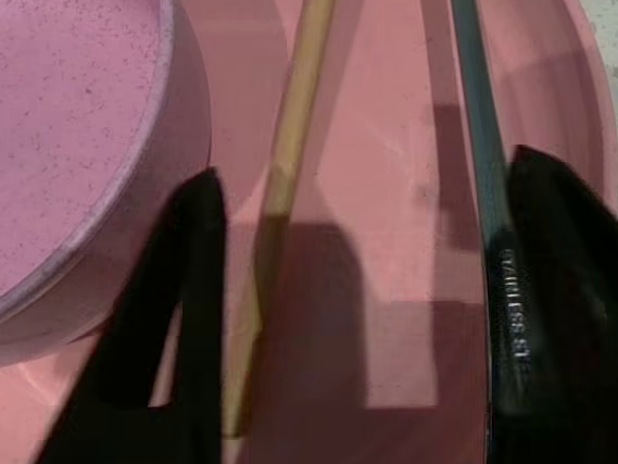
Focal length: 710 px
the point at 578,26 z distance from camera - 14.9cm.
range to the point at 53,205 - 17.1cm.
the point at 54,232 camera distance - 17.0cm.
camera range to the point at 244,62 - 17.9cm.
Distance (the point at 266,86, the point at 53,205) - 6.0cm.
